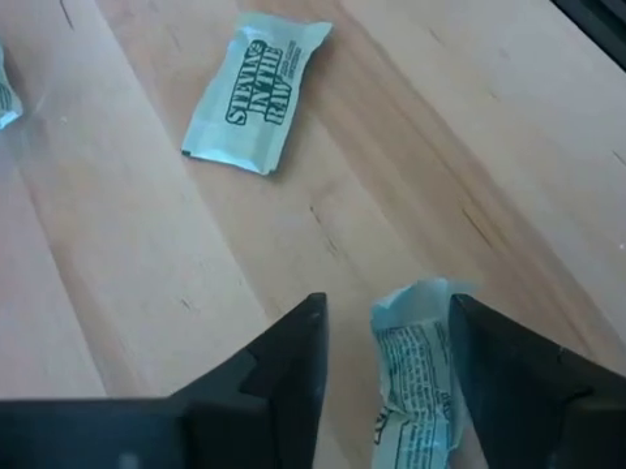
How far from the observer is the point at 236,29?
0.494ft

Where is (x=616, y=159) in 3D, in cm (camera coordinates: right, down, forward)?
(9.9, -2.5, 12.8)

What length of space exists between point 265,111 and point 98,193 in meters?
0.060

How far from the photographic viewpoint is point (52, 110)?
0.156 metres

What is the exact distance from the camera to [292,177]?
13.9cm

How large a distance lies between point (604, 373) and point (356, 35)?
0.462 ft

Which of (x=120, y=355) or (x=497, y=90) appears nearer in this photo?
(x=120, y=355)

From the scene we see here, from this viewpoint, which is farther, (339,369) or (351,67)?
(351,67)

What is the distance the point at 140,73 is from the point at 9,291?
8.5 cm

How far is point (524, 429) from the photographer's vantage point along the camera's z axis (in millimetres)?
66

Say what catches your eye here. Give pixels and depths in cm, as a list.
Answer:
- crumpled packet [416, 378]: 10.3 cm

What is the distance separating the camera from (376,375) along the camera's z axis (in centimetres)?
11.4

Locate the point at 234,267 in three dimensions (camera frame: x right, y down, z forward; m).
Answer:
(-0.023, 0.010, 0.129)

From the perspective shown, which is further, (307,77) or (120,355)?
(307,77)

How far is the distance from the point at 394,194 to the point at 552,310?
2.30 inches

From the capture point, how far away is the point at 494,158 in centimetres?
13.6

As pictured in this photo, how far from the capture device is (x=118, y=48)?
6.49 inches

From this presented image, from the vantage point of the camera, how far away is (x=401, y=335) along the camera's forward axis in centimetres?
10.5
